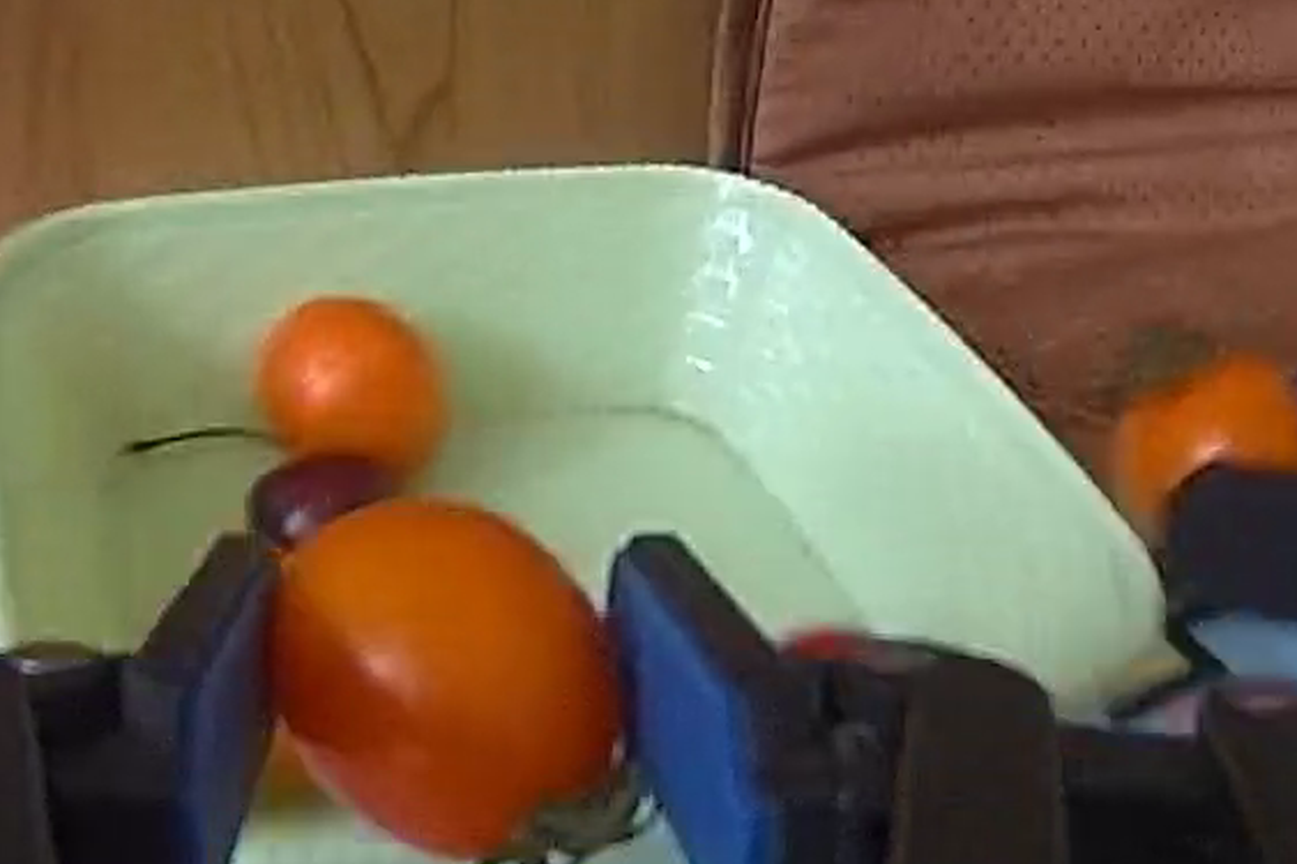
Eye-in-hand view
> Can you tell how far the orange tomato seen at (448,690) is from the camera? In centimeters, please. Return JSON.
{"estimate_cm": 13.7}
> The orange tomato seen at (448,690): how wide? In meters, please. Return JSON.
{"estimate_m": 0.027}
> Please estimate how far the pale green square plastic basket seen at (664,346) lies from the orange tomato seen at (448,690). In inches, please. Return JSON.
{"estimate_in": 9.1}
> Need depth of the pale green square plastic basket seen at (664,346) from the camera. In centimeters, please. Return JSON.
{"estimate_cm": 36.3}
